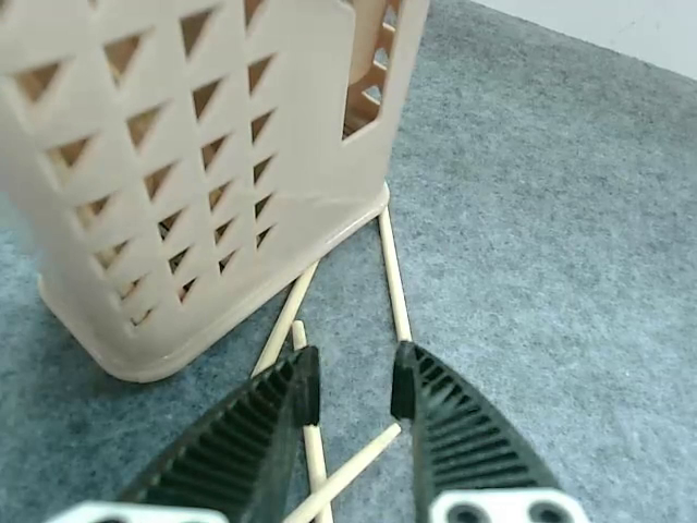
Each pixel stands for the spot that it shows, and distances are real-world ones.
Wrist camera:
Straight-line distance, the point at (408, 375) to the point at (585, 206)?
Answer:
The Euclidean distance from the point at (408, 375) to the point at (585, 206) measures 8.6in.
At what distance from the camera does the point at (411, 148) appear?
Answer:
The range from the camera to the point at (411, 148) is 11.4in.
Who's closer to the camera, the point at (207, 506) or the point at (640, 467)?
Answer:
When the point at (207, 506) and the point at (640, 467) are compared by distance to the camera, the closer is the point at (207, 506).
Tell me the distance from the viewpoint to the point at (615, 341).
Answer:
Seen from the camera, the point at (615, 341) lies at a depth of 9.2in.
